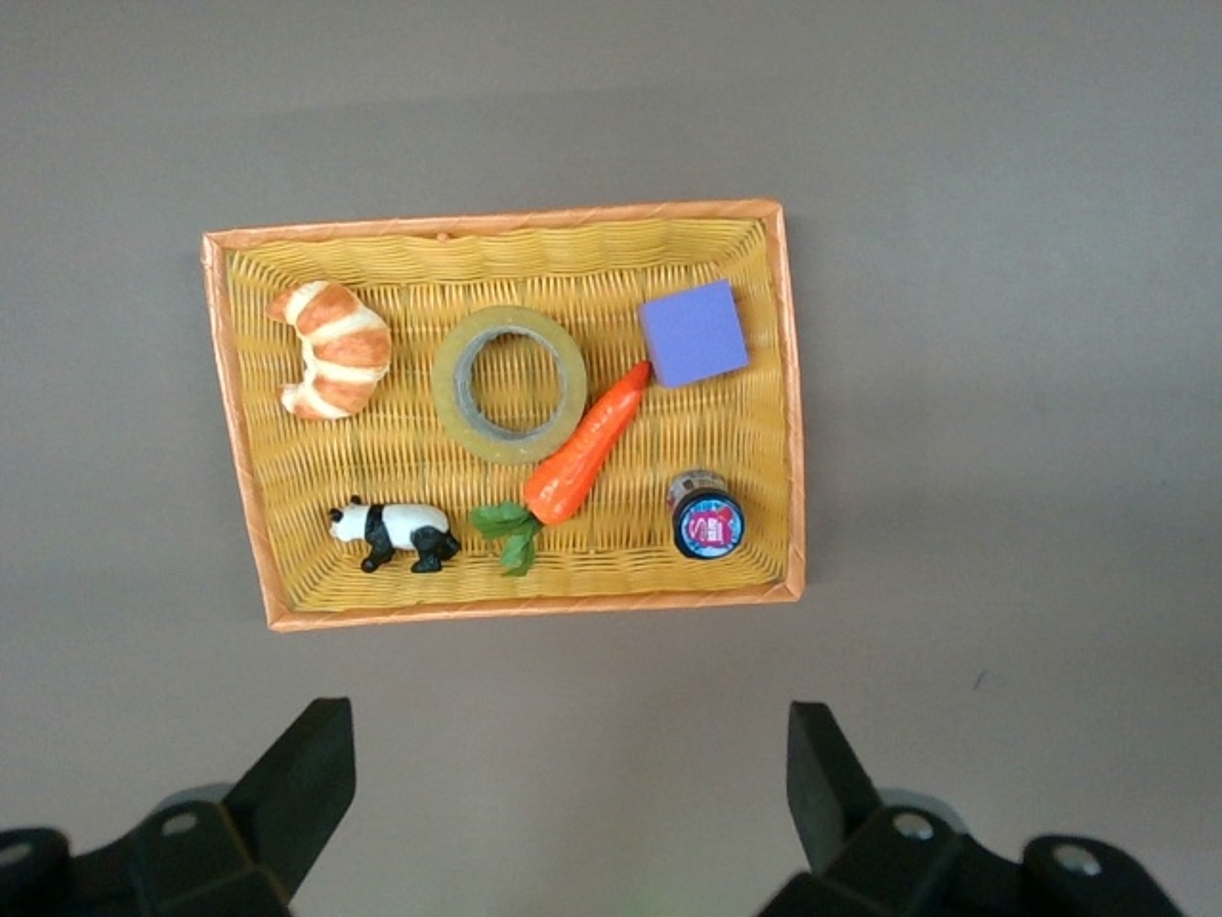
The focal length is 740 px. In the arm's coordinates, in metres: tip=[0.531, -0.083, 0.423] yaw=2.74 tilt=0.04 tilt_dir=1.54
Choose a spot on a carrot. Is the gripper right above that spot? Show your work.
Carrot: at (558, 488)
Going straight down, the gripper lands at: (595, 481)
Offset right in the picture ~ -0.027 m
Offset up in the picture ~ -0.002 m
Picture right, in the arm's axes = (cos(yaw), sin(yaw)) = (cos(2.74), sin(2.74)) = (-0.920, 0.391)
Picture up, in the arm's axes = (-sin(yaw), cos(yaw)) = (-0.391, -0.920)
Move = offset right * picture right + offset up * picture up = -0.027 * (-0.920, 0.391) + (-0.002) * (-0.391, -0.920) = (0.026, -0.009) m
New position = tip + move = (0.531, -0.083) + (0.026, -0.009) = (0.557, -0.092) m
Distance to move = sqrt(0.026**2 + (-0.009)**2) = 0.028 m
Lined up (within 0.02 m)? 0.028 >= 0.02, so no
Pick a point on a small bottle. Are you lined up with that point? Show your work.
Small bottle: at (707, 516)
Going straight down, the gripper lands at: (595, 481)
Offset right in the picture ~ 0.076 m
Offset up in the picture ~ -0.017 m
Picture right, in the arm's axes = (cos(yaw), sin(yaw)) = (cos(2.74), sin(2.74)) = (-0.920, 0.391)
Picture up, in the arm's axes = (-sin(yaw), cos(yaw)) = (-0.391, -0.920)
Move = offset right * picture right + offset up * picture up = 0.076 * (-0.920, 0.391) + (-0.017) * (-0.391, -0.920) = (-0.063, 0.045) m
New position = tip + move = (0.531, -0.083) + (-0.063, 0.045) = (0.468, -0.038) m
Distance to move = sqrt((-0.063)**2 + 0.045**2) = 0.077 m
Lined up (within 0.02 m)? 0.077 >= 0.02, so no
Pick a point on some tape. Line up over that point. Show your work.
Tape: at (506, 447)
Going straight down, the gripper lands at: (595, 481)
Offset right in the picture ~ -0.062 m
Offset up in the picture ~ 0.029 m
Picture right, in the arm's axes = (cos(yaw), sin(yaw)) = (cos(2.74), sin(2.74)) = (-0.920, 0.391)
Picture up, in the arm's axes = (-sin(yaw), cos(yaw)) = (-0.391, -0.920)
Move = offset right * picture right + offset up * picture up = -0.062 * (-0.920, 0.391) + 0.029 * (-0.391, -0.920) = (0.046, -0.051) m
New position = tip + move = (0.531, -0.083) + (0.046, -0.051) = (0.577, -0.134) m
Distance to move = sqrt(0.046**2 + (-0.051)**2) = 0.069 m
Already lined up (within 0.02 m)? 0.069 >= 0.02, so no
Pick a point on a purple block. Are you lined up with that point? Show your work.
Purple block: at (694, 333)
Going straight down, the gripper lands at: (595, 481)
Offset right in the picture ~ 0.070 m
Offset up in the picture ~ 0.107 m
Picture right, in the arm's axes = (cos(yaw), sin(yaw)) = (cos(2.74), sin(2.74)) = (-0.920, 0.391)
Picture up, in the arm's axes = (-sin(yaw), cos(yaw)) = (-0.391, -0.920)
Move = offset right * picture right + offset up * picture up = 0.070 * (-0.920, 0.391) + 0.107 * (-0.391, -0.920) = (-0.106, -0.071) m
New position = tip + move = (0.531, -0.083) + (-0.106, -0.071) = (0.425, -0.154) m
Distance to move = sqrt((-0.106)**2 + (-0.071)**2) = 0.128 m
Lined up (within 0.02 m)? 0.128 >= 0.02, so no
